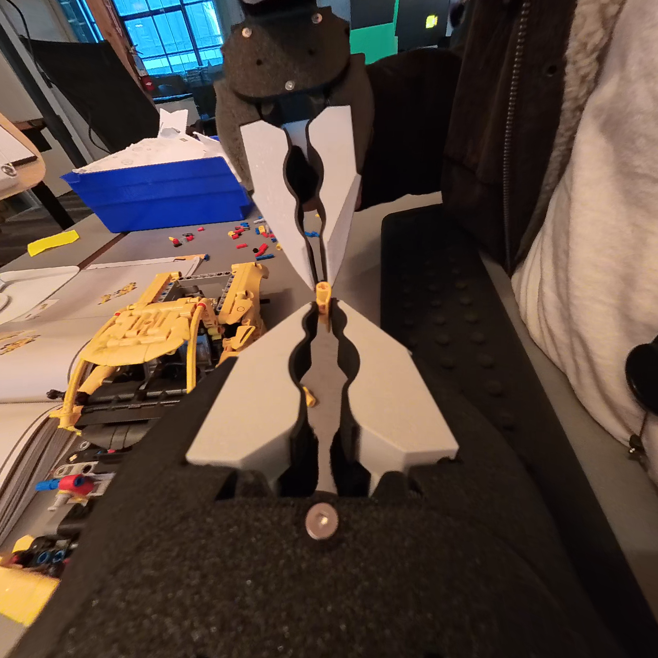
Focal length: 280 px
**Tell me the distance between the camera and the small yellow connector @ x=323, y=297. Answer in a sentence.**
The camera is 13.5 centimeters from the small yellow connector @ x=323, y=297.

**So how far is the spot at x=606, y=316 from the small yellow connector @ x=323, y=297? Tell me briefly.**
Estimated: 14.5 centimeters.

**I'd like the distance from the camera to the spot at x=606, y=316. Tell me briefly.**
Estimated at 14.1 centimeters.

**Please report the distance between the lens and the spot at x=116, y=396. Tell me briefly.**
Close to 18.0 centimeters.

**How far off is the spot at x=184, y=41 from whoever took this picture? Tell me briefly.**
482.9 centimeters or so.

